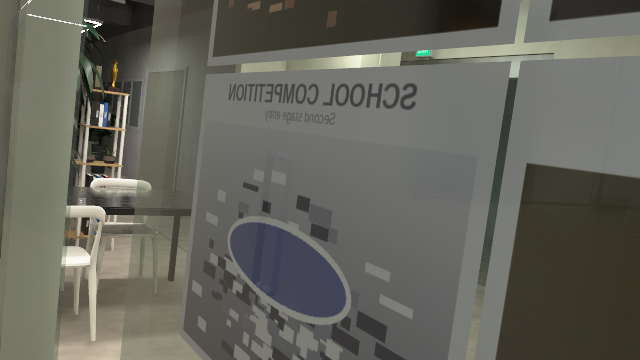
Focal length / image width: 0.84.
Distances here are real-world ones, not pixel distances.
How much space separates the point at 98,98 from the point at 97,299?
10210 mm

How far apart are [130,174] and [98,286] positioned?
6708 mm

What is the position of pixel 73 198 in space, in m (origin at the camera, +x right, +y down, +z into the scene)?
(-1.543, 0.116, 3.424)

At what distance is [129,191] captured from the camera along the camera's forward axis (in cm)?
400.4

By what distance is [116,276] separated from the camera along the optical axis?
14.237 ft

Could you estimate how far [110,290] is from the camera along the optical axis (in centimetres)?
399.3

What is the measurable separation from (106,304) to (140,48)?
764.4 centimetres

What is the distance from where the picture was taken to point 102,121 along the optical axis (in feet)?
16.29

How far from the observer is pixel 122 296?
12.789ft

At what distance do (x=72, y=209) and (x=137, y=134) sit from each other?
7.64 meters

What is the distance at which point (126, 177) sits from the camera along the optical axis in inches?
416.84

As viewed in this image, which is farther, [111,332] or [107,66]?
[107,66]

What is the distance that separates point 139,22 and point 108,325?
8.69 m

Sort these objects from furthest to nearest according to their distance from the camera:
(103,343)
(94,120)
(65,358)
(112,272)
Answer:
(94,120), (112,272), (103,343), (65,358)

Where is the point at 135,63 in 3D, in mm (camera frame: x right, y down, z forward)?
(-3552, -2243, 10531)

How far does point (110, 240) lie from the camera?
17.963 ft

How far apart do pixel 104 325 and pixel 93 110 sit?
93.22 inches

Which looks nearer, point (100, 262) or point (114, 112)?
point (100, 262)

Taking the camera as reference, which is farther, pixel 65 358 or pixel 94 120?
pixel 94 120

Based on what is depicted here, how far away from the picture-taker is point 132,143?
1040.2cm

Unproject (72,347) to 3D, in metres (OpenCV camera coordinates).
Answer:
(-1.354, 0.916, 2.991)

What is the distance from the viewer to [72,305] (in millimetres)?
3606

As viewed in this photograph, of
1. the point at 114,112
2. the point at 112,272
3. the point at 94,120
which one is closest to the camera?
the point at 112,272
